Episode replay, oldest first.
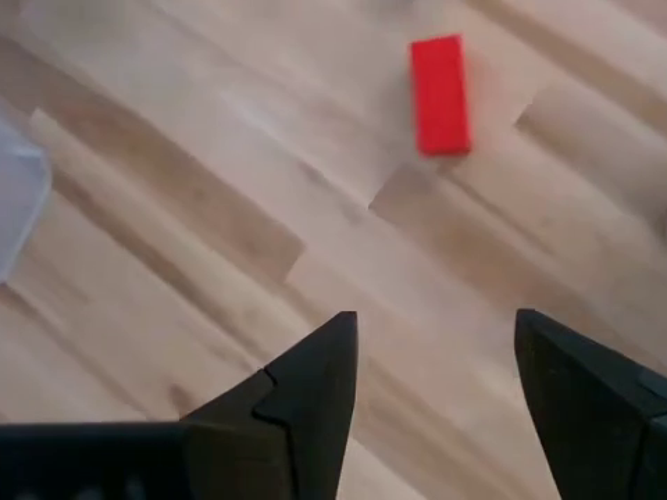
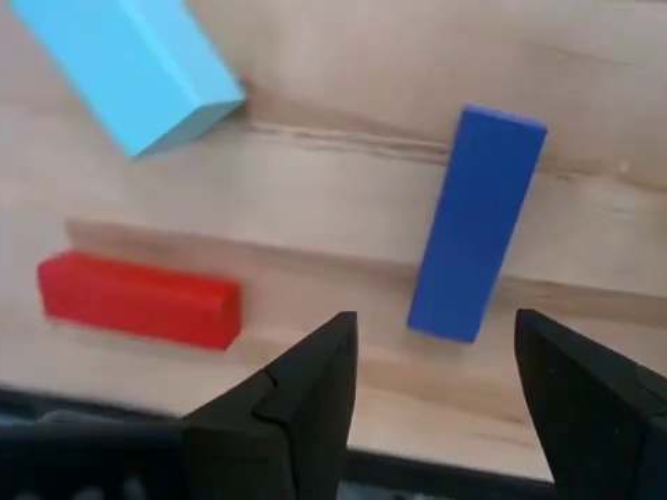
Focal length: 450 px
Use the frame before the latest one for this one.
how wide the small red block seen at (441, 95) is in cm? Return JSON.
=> {"value_cm": 3.0}
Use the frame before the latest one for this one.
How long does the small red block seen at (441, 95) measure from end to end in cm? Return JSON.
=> {"value_cm": 6.4}
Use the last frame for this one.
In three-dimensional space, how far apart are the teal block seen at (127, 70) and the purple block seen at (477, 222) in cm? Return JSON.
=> {"value_cm": 11.1}
